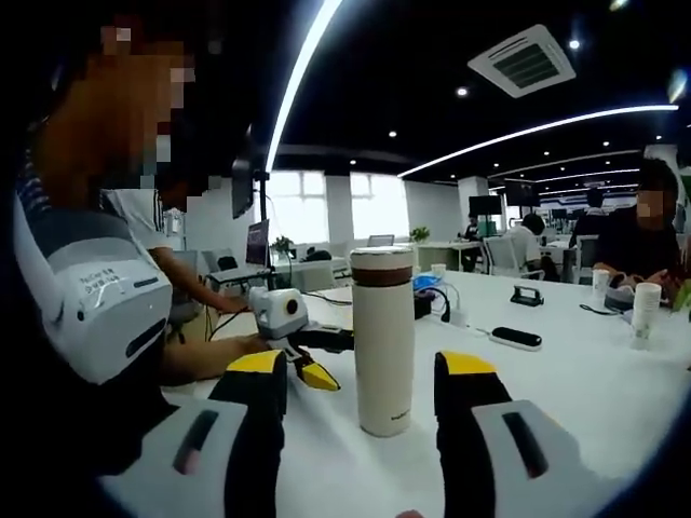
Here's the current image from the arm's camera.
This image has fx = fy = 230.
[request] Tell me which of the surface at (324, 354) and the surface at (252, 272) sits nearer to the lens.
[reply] the surface at (324, 354)
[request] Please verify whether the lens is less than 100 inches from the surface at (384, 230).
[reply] nope
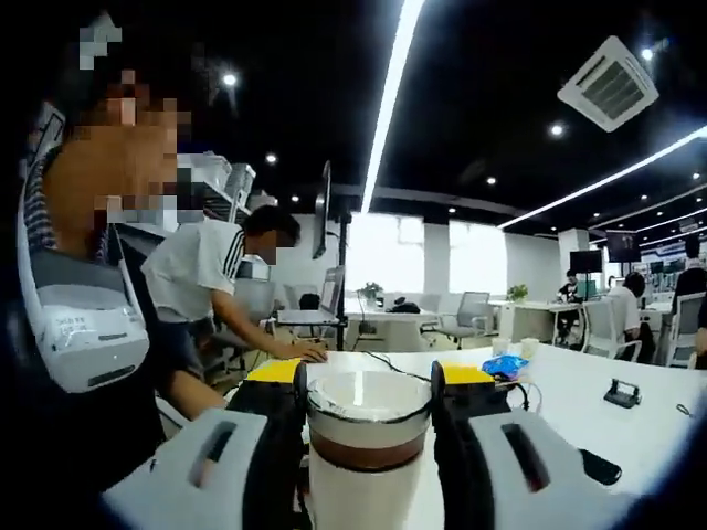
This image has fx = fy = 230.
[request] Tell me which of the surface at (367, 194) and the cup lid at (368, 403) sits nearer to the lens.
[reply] the cup lid at (368, 403)
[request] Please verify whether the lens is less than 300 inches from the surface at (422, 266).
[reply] yep
